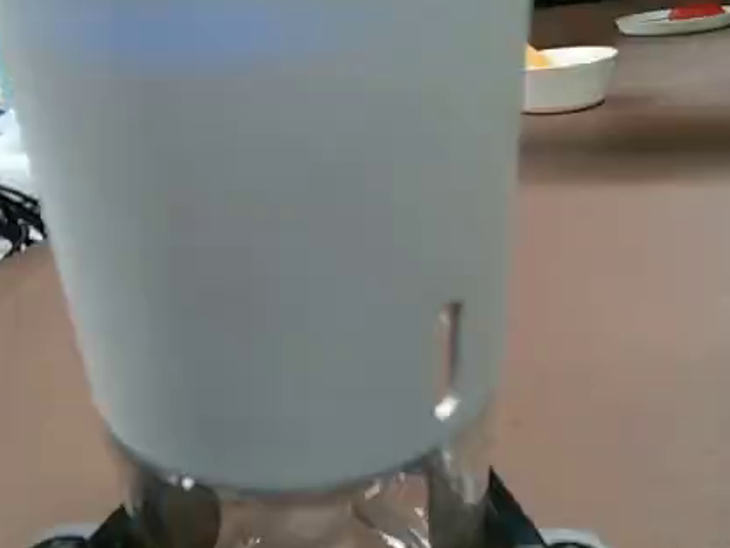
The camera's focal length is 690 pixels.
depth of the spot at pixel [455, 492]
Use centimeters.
The depth is 10.7 centimeters.
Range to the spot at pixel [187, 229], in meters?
Maybe 0.071 meters.
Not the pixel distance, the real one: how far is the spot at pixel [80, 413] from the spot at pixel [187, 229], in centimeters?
Approximately 25.2 centimeters.
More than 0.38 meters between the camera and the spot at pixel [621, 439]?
no
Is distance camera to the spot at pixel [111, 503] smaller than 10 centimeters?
no
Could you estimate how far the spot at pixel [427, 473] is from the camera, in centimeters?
That's 9.7 centimeters.
